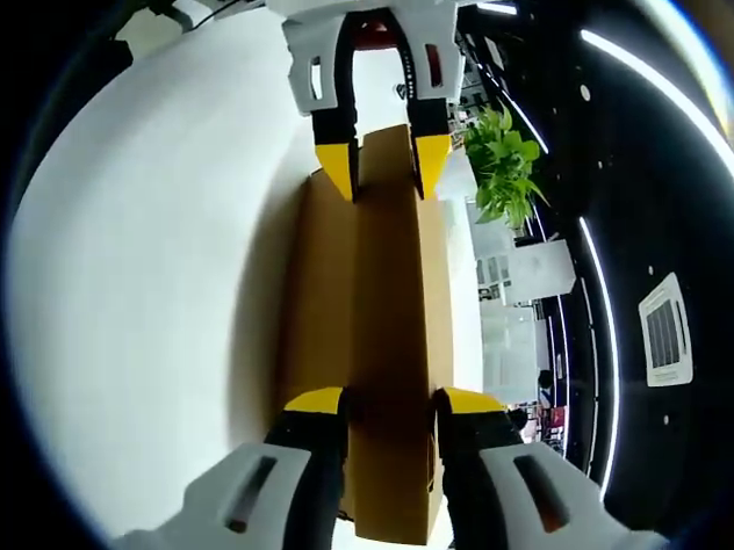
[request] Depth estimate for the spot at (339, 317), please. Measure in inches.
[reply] The z-distance from the camera to the spot at (339, 317) is 5.8 inches.
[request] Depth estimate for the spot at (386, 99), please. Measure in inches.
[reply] The z-distance from the camera to the spot at (386, 99) is 20.6 inches.
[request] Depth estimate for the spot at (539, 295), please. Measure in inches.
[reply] The z-distance from the camera to the spot at (539, 295) is 166.6 inches.
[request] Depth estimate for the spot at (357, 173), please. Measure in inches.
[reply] The z-distance from the camera to the spot at (357, 173) is 6.5 inches.
